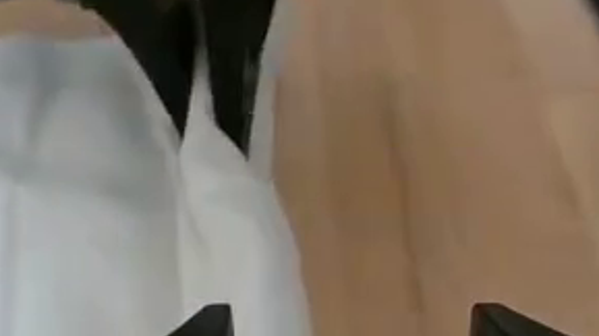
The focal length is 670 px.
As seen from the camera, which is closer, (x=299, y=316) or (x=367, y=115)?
(x=299, y=316)

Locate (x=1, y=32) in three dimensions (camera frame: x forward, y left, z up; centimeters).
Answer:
(29.9, 13.1, 5.9)

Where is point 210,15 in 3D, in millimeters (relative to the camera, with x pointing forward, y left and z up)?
(236, 31, 52)

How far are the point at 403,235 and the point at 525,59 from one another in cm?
13.2

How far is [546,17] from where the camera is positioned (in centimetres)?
35.7

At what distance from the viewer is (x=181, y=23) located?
9.44 inches

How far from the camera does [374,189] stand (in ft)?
0.867

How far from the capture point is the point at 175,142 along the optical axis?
255 millimetres

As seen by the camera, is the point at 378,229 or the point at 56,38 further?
the point at 56,38

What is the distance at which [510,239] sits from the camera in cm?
25.6

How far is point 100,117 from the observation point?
10.72 inches

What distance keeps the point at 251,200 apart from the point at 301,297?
3.9 centimetres

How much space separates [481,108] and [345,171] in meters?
0.077

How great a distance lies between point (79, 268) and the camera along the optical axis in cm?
22.5

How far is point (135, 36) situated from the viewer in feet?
0.774

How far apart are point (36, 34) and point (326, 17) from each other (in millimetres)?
134

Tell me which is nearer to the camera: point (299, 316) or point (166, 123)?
point (299, 316)

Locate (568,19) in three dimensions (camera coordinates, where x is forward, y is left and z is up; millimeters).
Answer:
(358, -140, 76)

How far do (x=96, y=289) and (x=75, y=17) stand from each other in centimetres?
14.5

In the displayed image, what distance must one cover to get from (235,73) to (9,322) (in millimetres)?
113

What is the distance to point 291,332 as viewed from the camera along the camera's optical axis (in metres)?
0.212
